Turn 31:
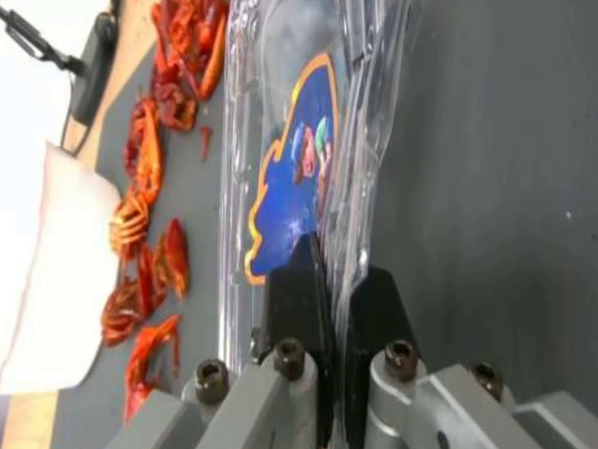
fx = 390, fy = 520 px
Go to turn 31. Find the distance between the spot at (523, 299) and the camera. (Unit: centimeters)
13.4 cm
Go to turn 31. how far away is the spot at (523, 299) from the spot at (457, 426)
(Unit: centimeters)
7.8 cm
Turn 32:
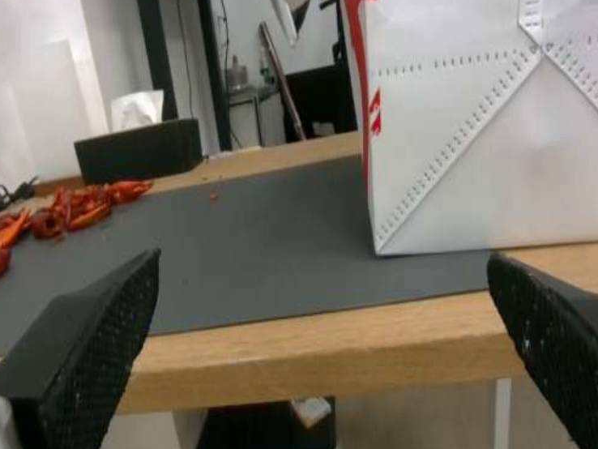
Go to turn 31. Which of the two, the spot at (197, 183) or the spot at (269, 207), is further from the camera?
The spot at (197, 183)
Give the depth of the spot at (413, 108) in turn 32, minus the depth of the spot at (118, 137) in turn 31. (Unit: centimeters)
-26.9 cm
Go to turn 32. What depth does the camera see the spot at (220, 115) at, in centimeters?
152.6 cm
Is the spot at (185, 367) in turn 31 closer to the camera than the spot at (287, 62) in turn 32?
Yep
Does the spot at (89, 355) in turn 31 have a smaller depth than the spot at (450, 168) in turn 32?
Nope
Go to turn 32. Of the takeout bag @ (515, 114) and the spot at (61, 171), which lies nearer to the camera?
The takeout bag @ (515, 114)
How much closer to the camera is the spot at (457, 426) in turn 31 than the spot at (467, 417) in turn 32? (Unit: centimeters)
116.1 cm
